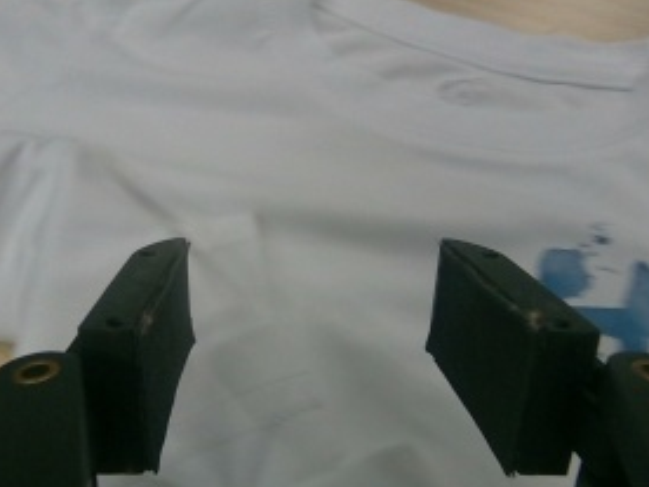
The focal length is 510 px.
camera range to the point at (551, 144)	18.0 cm
measured depth of the collar at (485, 59)	19.8 cm
the point at (31, 259) z-depth	15.6 cm
camera range to the point at (419, 104)	18.7 cm
the point at (440, 78) distance from lens	19.3 cm
which nearer the point at (466, 99) vs the point at (586, 267)	the point at (586, 267)
estimated 3D distance, the collar at (485, 59) to the point at (31, 259)	17.6 cm
Euclidean the point at (356, 116)–the point at (551, 144)	6.5 cm
